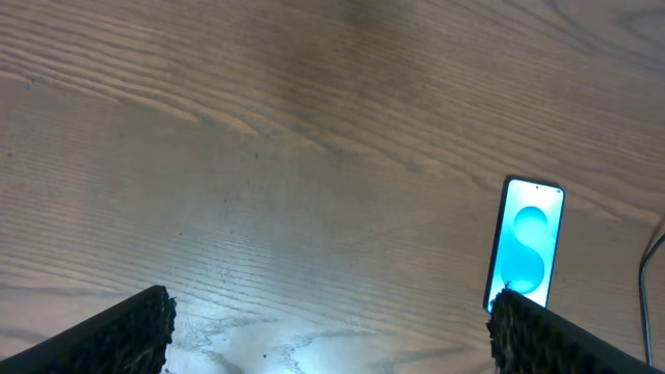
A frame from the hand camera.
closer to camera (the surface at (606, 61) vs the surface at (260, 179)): the surface at (260, 179)
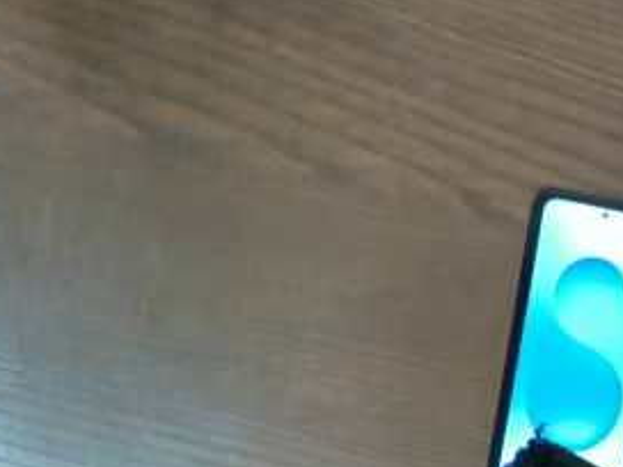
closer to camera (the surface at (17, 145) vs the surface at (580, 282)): the surface at (17, 145)
